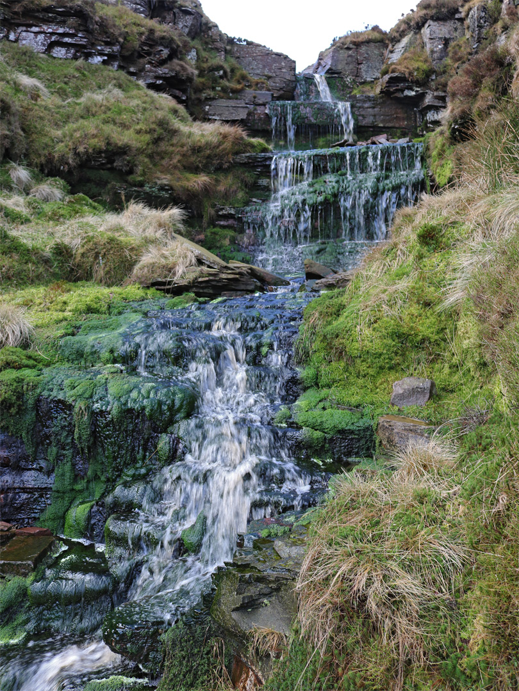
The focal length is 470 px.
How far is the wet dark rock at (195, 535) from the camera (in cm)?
352.3
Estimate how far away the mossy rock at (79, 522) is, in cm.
409.8
